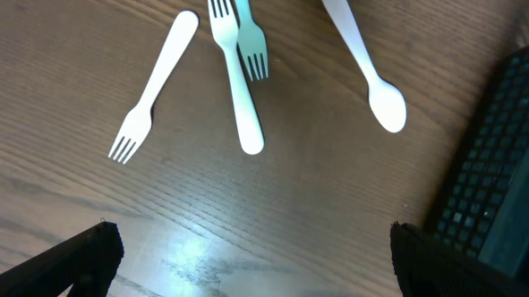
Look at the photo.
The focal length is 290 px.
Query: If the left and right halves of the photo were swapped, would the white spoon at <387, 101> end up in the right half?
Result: no
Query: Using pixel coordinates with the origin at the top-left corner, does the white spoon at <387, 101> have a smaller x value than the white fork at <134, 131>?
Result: no
